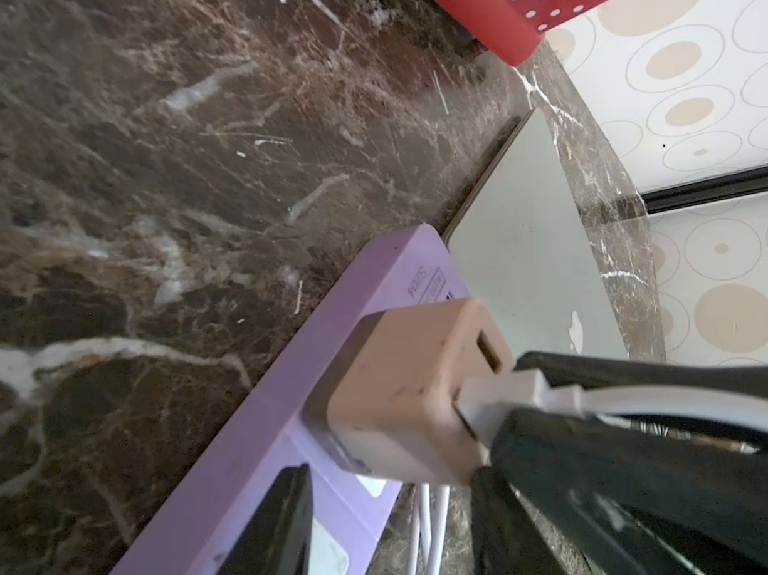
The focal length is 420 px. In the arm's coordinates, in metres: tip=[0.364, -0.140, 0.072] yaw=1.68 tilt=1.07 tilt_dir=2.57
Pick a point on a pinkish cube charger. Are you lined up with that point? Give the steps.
Pinkish cube charger: pixel (409, 389)
Going straight down, the gripper lands at: (240, 457)
Offset right in the picture ≈ -0.002 m
Offset up in the picture ≈ 0.020 m
Picture right, in the arm's axes = (cos(yaw), sin(yaw)) = (cos(1.68), sin(1.68)) = (-0.109, 0.994)
Picture up, in the arm's axes = (-sin(yaw), cos(yaw)) = (-0.994, -0.109)
Move = offset right × picture right + offset up × picture up = -0.002 × (-0.109, 0.994) + 0.020 × (-0.994, -0.109) = (-0.020, -0.004) m
Target = tip + move = (0.364, -0.140) + (-0.020, -0.004) = (0.344, -0.144) m
Length of the move = √((-0.020)² + (-0.004)²) = 0.02040 m
Lined up (within 0.02 m)? 0.02040 ≥ 0.02, so no
